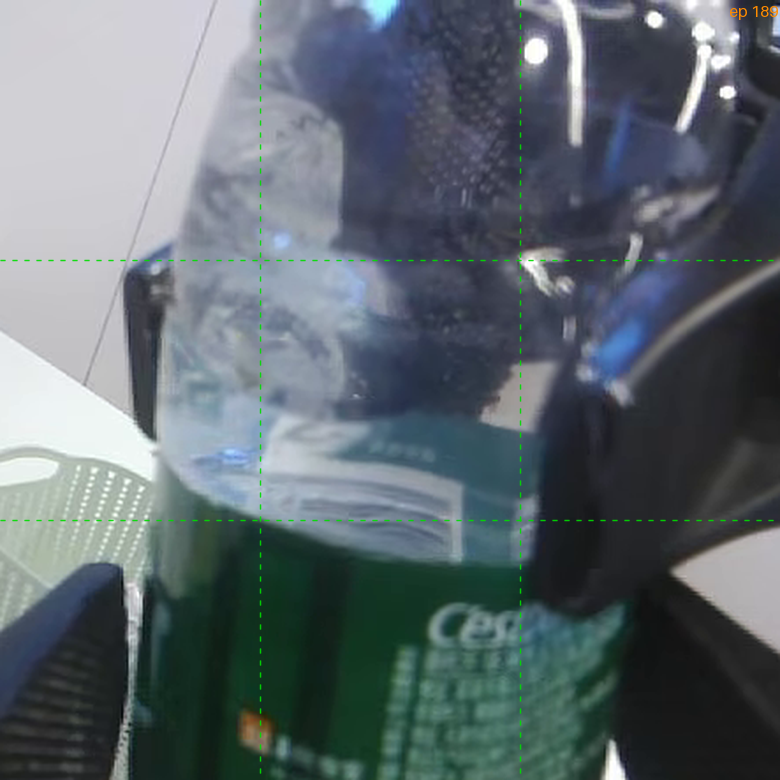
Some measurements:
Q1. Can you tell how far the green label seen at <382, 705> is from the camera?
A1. 3.3in

